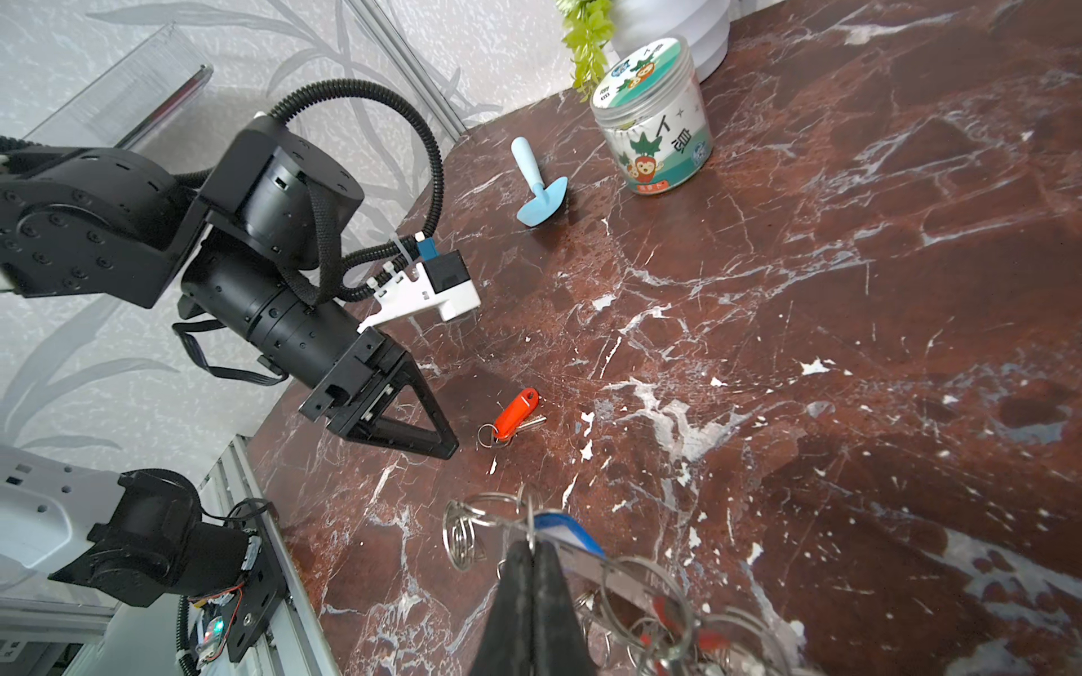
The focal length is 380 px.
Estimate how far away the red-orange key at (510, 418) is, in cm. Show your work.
Physical size ~ 5.1 cm
Edges: (494, 439), (535, 390)
Apparent size = sqrt((535 - 494)**2 + (439 - 390)**2) = 64 px
Depth = focal length * physical size / apparent size = 380 * 5.1 / 64 = 30.3 cm
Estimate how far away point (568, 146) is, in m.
0.512
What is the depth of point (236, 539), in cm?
41.5
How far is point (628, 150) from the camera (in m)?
0.335
